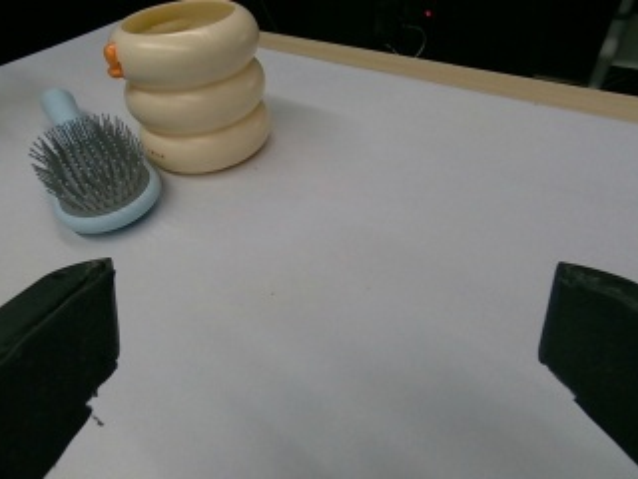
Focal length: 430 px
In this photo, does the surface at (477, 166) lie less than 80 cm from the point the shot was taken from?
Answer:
yes
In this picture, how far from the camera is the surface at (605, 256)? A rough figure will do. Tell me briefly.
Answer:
24 cm.
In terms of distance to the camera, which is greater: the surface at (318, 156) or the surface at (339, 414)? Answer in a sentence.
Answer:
The surface at (318, 156) sits farther back.
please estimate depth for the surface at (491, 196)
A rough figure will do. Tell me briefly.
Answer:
28 cm from the camera.
